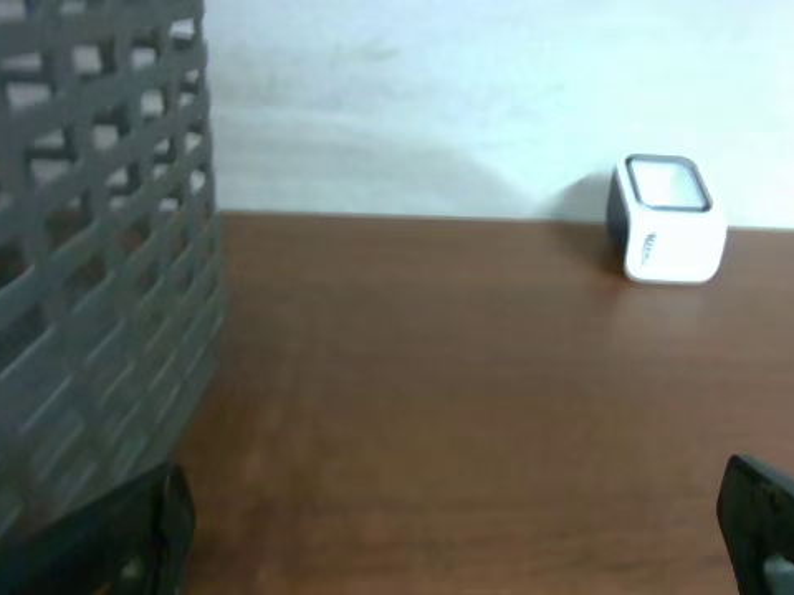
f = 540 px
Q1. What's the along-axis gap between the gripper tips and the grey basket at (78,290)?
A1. 10.7 cm

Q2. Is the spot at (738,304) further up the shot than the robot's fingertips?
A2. yes

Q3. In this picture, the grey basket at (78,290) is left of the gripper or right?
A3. left

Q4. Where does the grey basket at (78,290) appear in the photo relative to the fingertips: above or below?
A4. above

